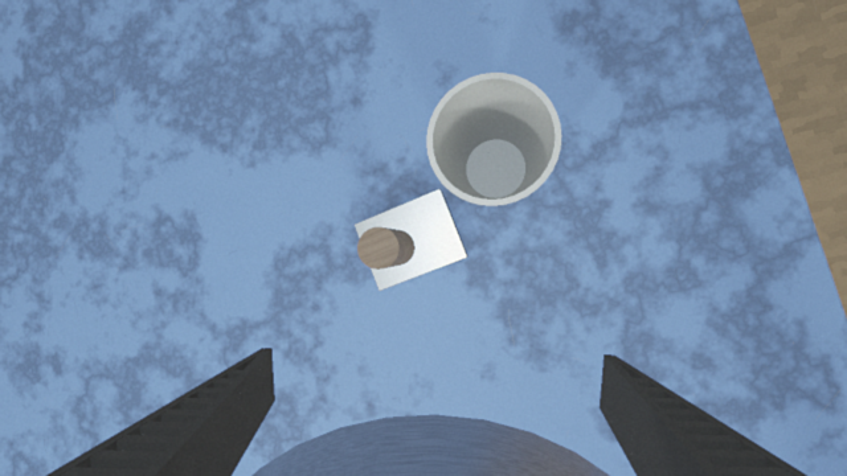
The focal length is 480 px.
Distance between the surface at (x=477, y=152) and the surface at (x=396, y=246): 4.0 inches
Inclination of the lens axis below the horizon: 81°
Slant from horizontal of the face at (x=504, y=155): 0°
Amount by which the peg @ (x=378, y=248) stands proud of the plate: 2.1 inches
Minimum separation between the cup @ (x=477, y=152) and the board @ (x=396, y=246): 0.6 inches
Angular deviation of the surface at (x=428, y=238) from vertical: 90°
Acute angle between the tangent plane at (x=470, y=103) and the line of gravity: 6°
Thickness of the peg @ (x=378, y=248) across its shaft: 1.0 inches
